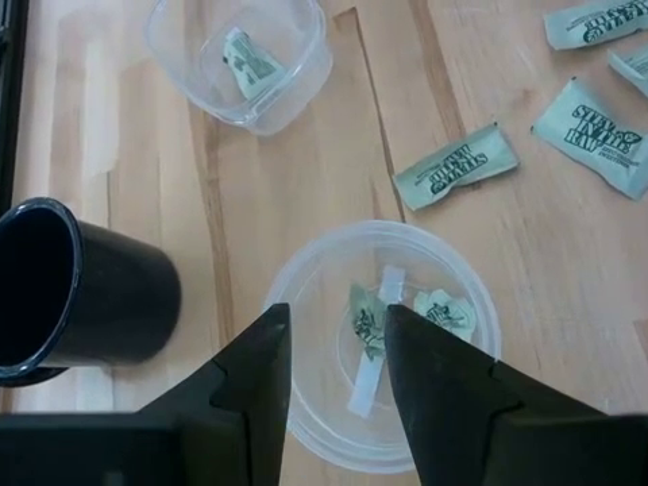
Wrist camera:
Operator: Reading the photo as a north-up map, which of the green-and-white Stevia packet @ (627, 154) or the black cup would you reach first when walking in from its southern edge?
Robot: the black cup
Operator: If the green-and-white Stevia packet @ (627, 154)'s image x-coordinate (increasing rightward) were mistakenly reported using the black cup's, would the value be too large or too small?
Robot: too small
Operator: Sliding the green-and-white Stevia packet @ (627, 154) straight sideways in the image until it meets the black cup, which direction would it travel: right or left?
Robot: left
